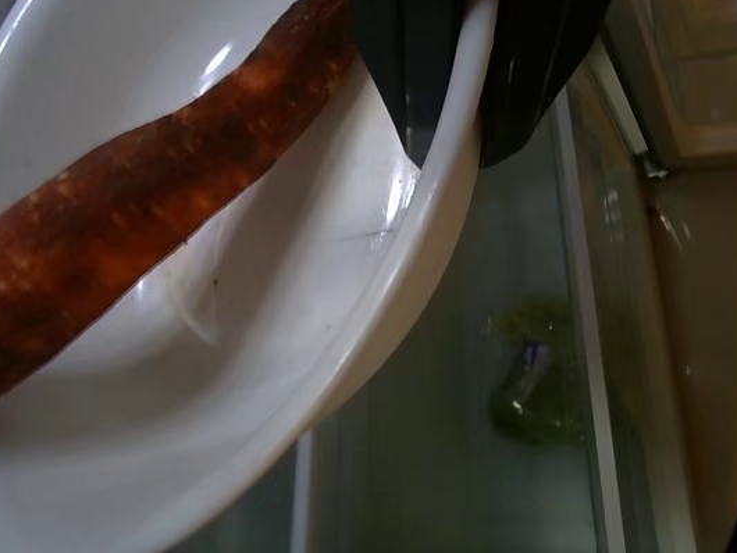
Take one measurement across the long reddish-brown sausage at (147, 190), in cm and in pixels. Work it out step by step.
True span ≈ 3.1 cm
Endpoints: (108, 141), (185, 238)
Span in the image = √((185 − 108)² + (238 − 141)²) = 124 px
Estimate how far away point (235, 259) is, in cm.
15.0
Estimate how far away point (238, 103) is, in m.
0.128
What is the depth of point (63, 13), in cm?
17.0
